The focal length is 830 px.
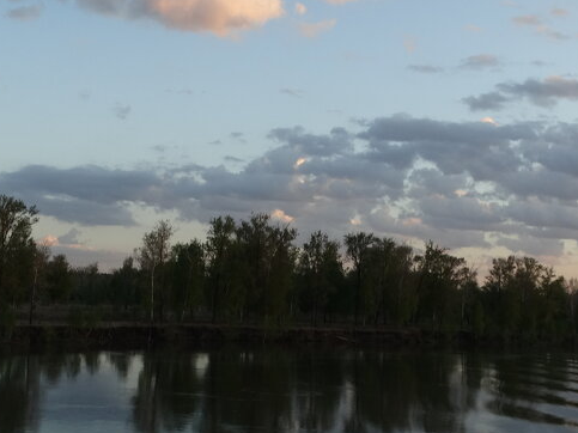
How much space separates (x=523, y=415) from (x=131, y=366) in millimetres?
28672

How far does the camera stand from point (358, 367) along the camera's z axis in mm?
69694

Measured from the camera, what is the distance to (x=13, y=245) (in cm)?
7190

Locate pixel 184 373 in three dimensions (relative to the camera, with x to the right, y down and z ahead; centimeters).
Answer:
(-714, 1059, 5701)

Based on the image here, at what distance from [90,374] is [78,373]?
940 millimetres

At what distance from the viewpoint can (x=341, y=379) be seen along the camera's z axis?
58.2 metres

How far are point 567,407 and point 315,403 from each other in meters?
15.6

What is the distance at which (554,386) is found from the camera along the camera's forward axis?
62108 mm

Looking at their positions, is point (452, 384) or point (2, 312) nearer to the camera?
point (452, 384)

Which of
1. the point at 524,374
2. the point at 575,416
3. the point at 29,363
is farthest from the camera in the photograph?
the point at 524,374

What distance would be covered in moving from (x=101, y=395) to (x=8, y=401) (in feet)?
18.4

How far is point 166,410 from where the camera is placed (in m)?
38.8

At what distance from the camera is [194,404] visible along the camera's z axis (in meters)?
41.2

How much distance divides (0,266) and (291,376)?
94.2 ft

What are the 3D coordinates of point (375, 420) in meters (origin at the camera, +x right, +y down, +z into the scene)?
(3.85, 9.29, 39.67)

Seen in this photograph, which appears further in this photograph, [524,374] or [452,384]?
[524,374]

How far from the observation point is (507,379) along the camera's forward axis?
67.1 metres

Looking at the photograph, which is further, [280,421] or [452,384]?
[452,384]

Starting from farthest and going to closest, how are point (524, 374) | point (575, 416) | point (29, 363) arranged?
1. point (524, 374)
2. point (29, 363)
3. point (575, 416)

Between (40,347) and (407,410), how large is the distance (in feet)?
129

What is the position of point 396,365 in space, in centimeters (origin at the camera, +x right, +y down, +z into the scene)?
(922, 1289, 7524)

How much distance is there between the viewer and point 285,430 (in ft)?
115

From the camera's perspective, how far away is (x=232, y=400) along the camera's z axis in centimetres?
4382
